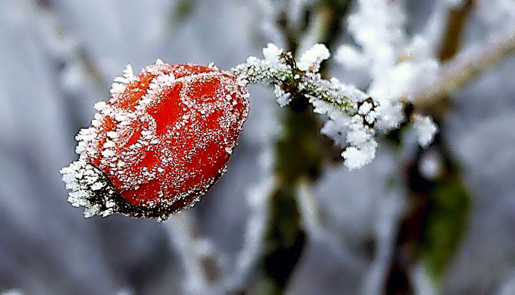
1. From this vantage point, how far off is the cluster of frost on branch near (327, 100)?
8.3 centimeters
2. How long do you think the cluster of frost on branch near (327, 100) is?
1.9 centimeters
